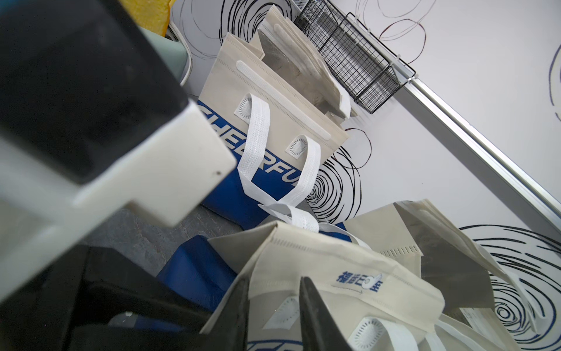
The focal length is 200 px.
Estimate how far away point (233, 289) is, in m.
0.08
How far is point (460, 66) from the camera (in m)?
0.46
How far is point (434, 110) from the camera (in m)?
0.46
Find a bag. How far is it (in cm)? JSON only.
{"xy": [293, 57], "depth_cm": 29.6}
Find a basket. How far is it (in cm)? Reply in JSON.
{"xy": [369, 70], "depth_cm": 54.3}
